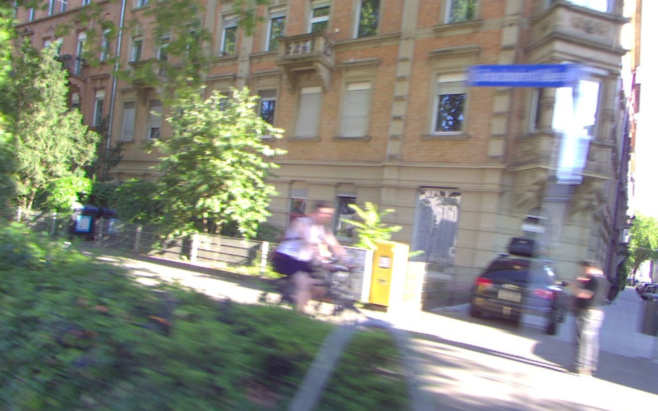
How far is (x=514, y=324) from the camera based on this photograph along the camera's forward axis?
9862 millimetres

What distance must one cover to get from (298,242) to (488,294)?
5.40 meters

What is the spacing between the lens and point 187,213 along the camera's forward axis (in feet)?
48.0

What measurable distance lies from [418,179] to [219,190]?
6.71 meters

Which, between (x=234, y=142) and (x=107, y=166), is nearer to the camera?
(x=234, y=142)

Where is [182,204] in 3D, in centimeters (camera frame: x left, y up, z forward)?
(395, 2, 1279)

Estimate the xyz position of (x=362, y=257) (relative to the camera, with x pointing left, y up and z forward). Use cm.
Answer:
(-69, -100, 926)

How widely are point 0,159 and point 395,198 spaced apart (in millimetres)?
11743

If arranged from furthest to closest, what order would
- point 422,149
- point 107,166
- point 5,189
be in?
1. point 107,166
2. point 422,149
3. point 5,189

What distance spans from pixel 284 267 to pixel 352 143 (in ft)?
40.9

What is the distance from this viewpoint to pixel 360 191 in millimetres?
17166

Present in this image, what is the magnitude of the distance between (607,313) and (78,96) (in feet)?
95.6

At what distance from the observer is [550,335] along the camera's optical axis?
356 inches

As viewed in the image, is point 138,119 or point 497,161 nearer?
point 497,161

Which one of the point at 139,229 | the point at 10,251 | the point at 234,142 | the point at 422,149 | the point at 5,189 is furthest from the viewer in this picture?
the point at 422,149

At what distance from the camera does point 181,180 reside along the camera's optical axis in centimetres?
1330

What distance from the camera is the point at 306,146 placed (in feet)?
61.8

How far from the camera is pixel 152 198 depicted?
1493 centimetres

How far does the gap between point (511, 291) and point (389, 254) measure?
8.53 feet

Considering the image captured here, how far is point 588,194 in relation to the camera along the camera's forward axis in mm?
14107

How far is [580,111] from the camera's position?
2.87 meters

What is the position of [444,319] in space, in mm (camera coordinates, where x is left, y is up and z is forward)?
(-2261, -2140, 8932)

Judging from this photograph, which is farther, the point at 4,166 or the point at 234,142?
the point at 234,142
